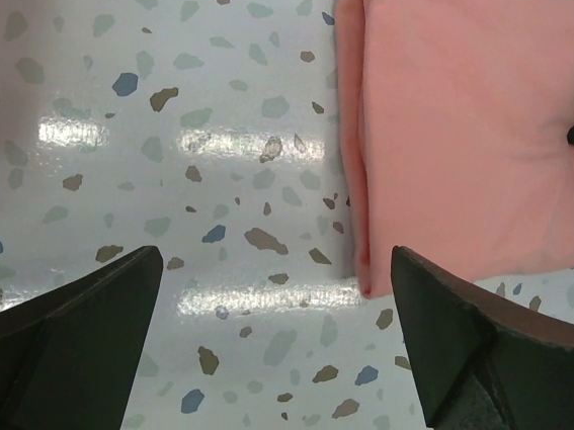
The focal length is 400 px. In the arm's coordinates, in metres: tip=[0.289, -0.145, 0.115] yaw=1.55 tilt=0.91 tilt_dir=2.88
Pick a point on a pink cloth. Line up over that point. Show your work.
Pink cloth: pixel (470, 66)
Where the gripper would land: (230, 233)
Offset right in the image ≈ 0.178 m
Offset up in the image ≈ 0.124 m
Image right, in the arm's axes = (cos(yaw), sin(yaw)) = (cos(1.55), sin(1.55)) = (0.021, 1.000)
Image up, in the arm's axes = (-sin(yaw), cos(yaw)) = (-1.000, 0.021)
Move = offset right × image right + offset up × image up = 0.178 × (0.021, 1.000) + 0.124 × (-1.000, 0.021) = (-0.120, 0.181) m
New position = tip + move = (0.289, -0.145) + (-0.120, 0.181) = (0.169, 0.036) m
Length of the move = √((-0.120)² + 0.181²) = 0.217 m
Lined up to begin with (within 0.02 m)? 0.217 ≥ 0.02, so no
